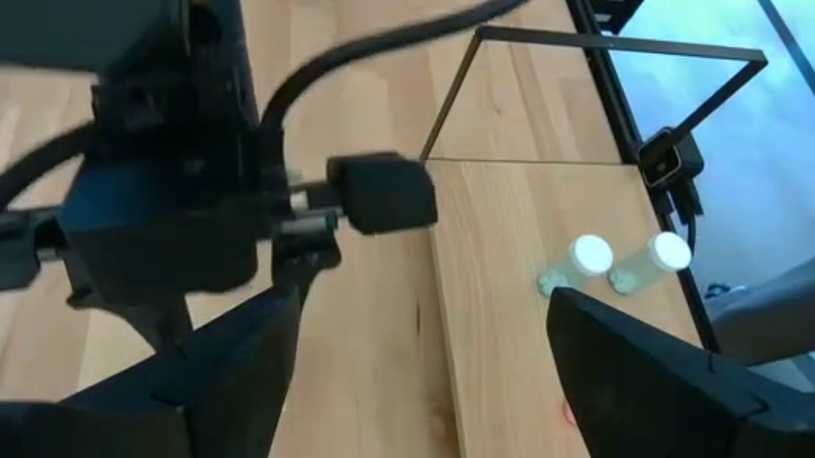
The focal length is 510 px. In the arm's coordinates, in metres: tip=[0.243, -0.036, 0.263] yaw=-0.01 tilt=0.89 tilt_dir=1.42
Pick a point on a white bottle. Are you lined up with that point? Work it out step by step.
White bottle: at (662, 258)
Going straight down, the gripper lands at: (325, 451)
Gap right in the image ≈ 0.208 m
Gap up in the image ≈ 0.108 m
Image right, in the arm's axes = (cos(yaw), sin(yaw)) = (cos(-0.01), sin(-0.01)) = (1.000, -0.010)
Image up, in the arm's axes = (-sin(yaw), cos(yaw)) = (0.010, 1.000)
Move = gap right × image right + gap up × image up = 0.208 × (1.000, -0.010) + 0.108 × (0.010, 1.000) = (0.209, 0.106) m
Goal = tip + move = (0.243, -0.036) + (0.209, 0.106) = (0.452, 0.070) m
Distance to move = √(0.209² + 0.106²) = 0.234 m
Lined up (within 0.02 m)? 0.234 ≥ 0.02, so no
